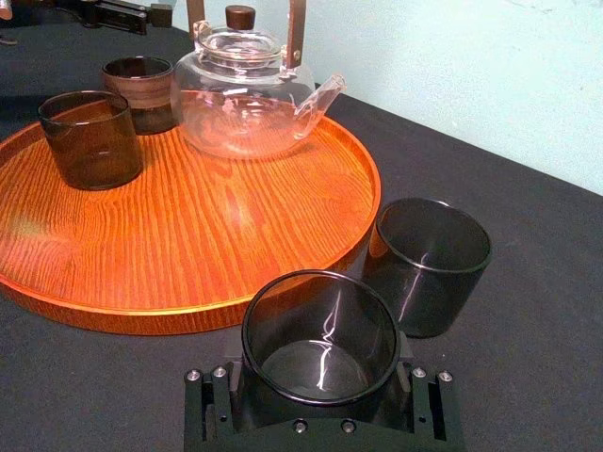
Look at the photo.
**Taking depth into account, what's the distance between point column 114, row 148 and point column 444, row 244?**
25.9cm

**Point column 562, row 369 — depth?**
21.4cm

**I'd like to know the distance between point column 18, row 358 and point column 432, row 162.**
38.1cm

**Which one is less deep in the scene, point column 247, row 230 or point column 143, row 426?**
point column 143, row 426

